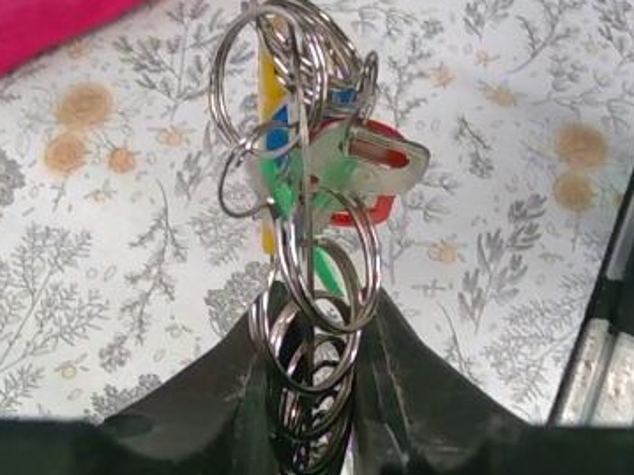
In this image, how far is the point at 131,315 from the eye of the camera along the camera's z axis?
0.420 metres

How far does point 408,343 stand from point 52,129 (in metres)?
0.430

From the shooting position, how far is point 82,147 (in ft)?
1.549

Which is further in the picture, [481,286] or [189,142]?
[189,142]

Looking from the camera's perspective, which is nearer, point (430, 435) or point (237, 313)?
point (430, 435)

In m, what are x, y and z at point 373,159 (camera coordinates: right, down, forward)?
(0.012, -0.016, 0.140)

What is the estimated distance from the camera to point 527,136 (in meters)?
0.489

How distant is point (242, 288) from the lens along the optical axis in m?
0.430

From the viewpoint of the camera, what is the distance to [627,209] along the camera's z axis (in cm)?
46.4

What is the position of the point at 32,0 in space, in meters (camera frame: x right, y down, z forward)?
(-0.210, -0.175, 0.503)

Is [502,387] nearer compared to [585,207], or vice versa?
[502,387]

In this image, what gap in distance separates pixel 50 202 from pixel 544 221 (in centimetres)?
32.8

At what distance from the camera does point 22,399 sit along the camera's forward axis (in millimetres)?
396

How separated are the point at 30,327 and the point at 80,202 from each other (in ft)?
0.287

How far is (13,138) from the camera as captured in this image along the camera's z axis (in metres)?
0.473

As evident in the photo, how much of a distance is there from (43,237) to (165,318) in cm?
9.8

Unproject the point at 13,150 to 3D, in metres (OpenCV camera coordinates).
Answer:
(-0.206, -0.059, 0.469)

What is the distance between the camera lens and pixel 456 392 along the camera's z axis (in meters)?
0.087

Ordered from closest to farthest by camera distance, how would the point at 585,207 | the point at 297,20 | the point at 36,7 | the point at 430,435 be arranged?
1. the point at 430,435
2. the point at 297,20
3. the point at 585,207
4. the point at 36,7

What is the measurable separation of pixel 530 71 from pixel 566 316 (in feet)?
0.646

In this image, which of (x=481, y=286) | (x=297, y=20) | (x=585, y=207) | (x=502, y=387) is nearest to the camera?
(x=297, y=20)

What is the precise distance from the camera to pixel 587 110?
1.644ft

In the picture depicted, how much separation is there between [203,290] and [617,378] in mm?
257
